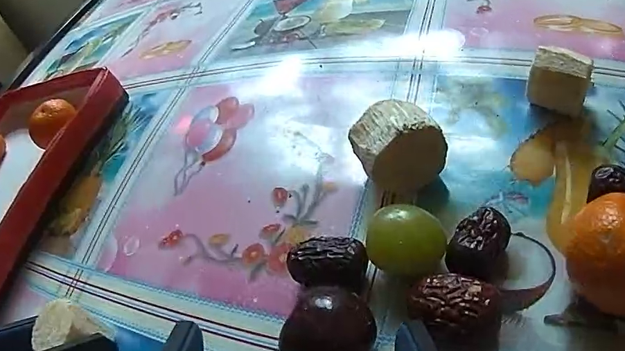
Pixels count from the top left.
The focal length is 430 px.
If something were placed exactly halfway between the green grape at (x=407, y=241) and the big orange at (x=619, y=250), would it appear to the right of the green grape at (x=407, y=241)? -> Yes
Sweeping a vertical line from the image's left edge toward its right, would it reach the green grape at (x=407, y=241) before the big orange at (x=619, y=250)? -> Yes
